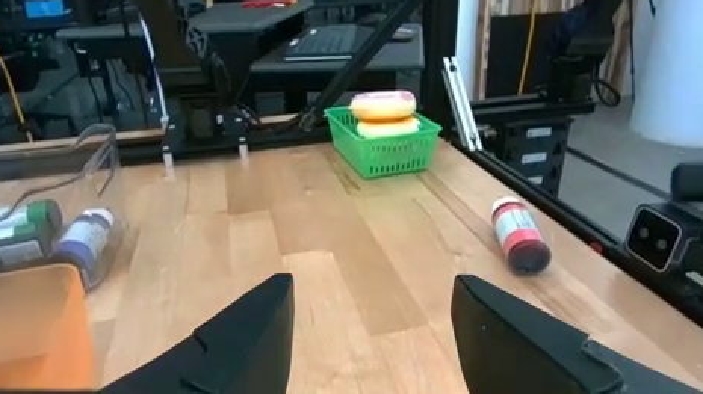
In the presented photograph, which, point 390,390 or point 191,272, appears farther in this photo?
point 191,272

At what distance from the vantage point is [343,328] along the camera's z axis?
0.37 m

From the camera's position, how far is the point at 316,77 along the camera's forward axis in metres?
0.98

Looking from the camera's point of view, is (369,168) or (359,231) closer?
(359,231)

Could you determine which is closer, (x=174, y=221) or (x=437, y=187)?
(x=174, y=221)

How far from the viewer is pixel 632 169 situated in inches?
104.57

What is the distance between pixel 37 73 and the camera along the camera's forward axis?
3190 mm

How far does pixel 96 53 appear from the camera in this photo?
1041mm

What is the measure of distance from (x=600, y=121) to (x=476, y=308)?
373.9cm

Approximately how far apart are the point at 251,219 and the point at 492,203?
267mm

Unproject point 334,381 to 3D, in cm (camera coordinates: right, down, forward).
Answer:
(-1.1, 12.2, 31.9)

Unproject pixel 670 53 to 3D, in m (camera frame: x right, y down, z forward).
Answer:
(1.799, -0.810, 2.866)

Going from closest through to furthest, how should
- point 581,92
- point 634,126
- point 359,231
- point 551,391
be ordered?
point 551,391 < point 359,231 < point 581,92 < point 634,126

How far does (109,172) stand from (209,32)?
24.89 inches

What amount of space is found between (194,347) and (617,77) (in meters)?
3.94

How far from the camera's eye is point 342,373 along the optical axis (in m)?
0.32

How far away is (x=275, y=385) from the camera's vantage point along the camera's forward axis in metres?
0.09

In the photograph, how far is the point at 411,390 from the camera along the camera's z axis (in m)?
0.31

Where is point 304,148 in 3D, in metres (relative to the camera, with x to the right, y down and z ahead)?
(-0.072, -0.072, 0.739)

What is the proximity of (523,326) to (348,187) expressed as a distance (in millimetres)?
522

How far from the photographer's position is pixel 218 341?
0.230 ft

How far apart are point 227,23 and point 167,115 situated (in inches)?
15.48

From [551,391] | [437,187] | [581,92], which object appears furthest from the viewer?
[581,92]
